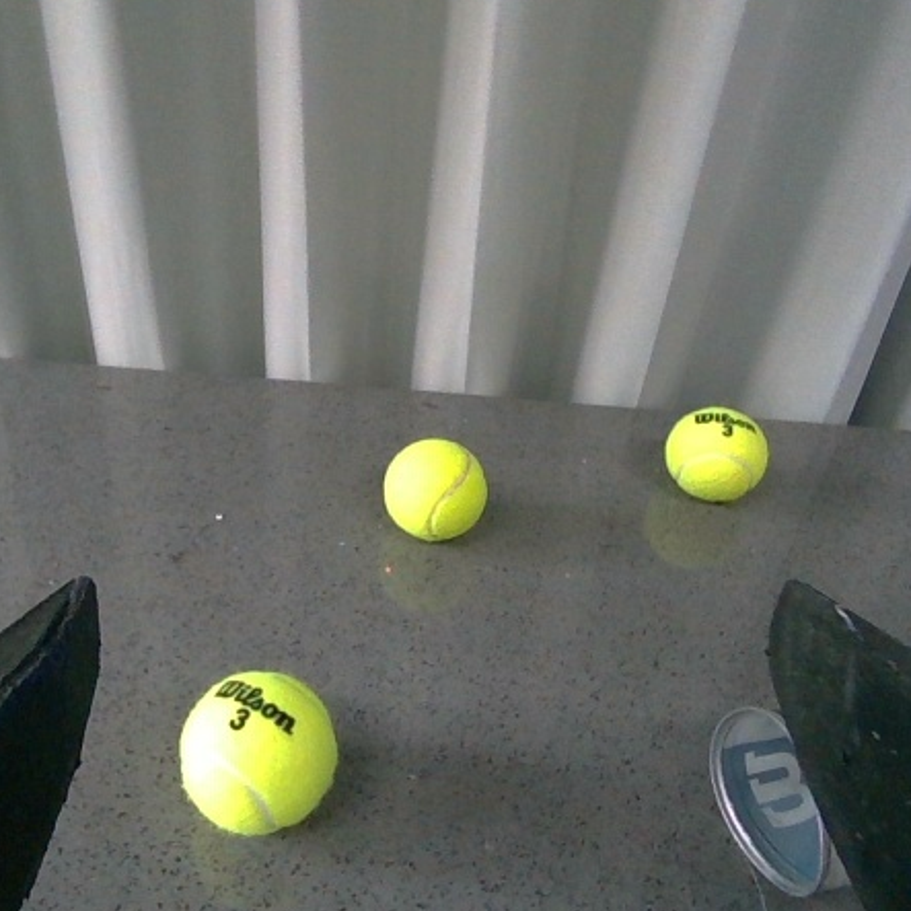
Measure how far the ball at 260,737 sits above or below the gripper's centerline in the wrist view. Answer in cm. Answer in JSON. Positive means down.
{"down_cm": 20.1}
How far is it, along the gripper's heading, from the fingertips to the ball at 260,737, in cm? Answer in JSON.
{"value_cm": 15.1}
gripper has to go left to reach the ball at 260,737? Answer in JSON.
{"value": true}
